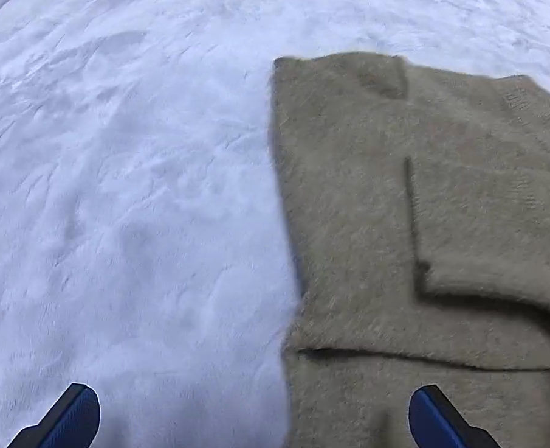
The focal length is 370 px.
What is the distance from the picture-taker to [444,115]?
198 millimetres

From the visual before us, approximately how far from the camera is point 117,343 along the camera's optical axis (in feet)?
0.459

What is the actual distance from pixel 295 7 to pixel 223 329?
23.2 centimetres

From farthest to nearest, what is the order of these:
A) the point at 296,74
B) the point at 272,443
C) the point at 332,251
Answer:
the point at 296,74 → the point at 332,251 → the point at 272,443

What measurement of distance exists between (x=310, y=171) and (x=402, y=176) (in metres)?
0.046

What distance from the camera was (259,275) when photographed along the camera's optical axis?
6.13 inches

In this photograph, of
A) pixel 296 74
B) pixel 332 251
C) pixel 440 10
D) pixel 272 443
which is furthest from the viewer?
pixel 440 10

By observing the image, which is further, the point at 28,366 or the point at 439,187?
the point at 439,187

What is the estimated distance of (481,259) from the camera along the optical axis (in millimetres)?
158

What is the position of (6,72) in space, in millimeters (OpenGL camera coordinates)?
(-210, 132, -228)

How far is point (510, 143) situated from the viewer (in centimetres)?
19.5

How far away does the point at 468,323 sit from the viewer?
0.144 m

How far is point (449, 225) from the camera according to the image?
166mm

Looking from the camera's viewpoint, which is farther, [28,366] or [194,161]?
[194,161]

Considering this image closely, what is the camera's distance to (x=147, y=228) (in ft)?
0.541

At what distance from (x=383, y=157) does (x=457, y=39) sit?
16.1cm

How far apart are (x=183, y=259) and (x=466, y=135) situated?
16.8cm

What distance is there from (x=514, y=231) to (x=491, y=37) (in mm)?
199

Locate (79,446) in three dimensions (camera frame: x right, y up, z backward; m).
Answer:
(-0.056, -0.062, -0.082)

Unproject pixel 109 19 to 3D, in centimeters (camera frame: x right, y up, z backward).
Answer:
(-12.8, 17.0, -24.9)

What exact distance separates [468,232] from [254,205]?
10.3 cm

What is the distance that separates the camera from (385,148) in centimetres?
18.4

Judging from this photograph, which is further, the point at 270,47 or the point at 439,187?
the point at 270,47
